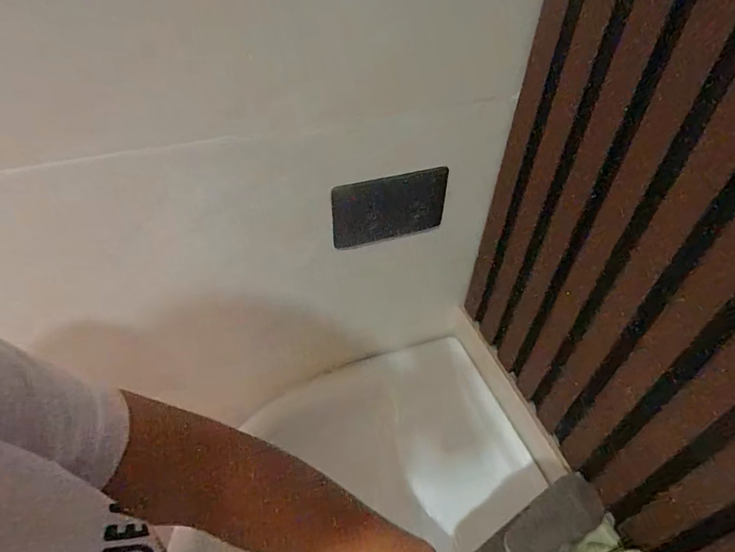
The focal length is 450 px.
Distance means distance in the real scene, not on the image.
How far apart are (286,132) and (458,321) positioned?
0.361 metres

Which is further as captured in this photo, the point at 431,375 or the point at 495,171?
the point at 431,375

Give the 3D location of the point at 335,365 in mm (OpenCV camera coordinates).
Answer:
(-40, 113, 589)

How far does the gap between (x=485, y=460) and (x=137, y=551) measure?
0.430 meters

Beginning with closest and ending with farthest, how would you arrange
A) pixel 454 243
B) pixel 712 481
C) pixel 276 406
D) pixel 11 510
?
1. pixel 11 510
2. pixel 712 481
3. pixel 454 243
4. pixel 276 406

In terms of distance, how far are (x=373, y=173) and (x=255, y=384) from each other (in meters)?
0.301

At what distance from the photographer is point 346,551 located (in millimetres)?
371

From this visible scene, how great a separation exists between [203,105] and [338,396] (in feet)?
1.327

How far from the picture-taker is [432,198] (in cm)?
42.9

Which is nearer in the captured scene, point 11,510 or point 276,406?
point 11,510

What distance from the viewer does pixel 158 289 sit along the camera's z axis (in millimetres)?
422

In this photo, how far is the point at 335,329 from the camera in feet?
1.823

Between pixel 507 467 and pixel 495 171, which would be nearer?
pixel 495 171

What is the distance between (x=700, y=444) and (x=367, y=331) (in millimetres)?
353

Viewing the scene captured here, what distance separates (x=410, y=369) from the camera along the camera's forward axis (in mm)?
609

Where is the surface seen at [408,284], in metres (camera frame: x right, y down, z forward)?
(0.049, 0.009, 0.532)

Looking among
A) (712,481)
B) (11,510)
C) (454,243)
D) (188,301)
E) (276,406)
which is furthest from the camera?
(276,406)

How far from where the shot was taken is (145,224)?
14.82 inches

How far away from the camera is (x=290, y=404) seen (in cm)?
57.2

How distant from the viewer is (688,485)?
1.075ft

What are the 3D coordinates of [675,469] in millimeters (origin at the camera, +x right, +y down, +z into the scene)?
(231, 145, 334)

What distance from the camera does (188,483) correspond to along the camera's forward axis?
0.334m

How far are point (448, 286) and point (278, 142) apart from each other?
0.298 metres
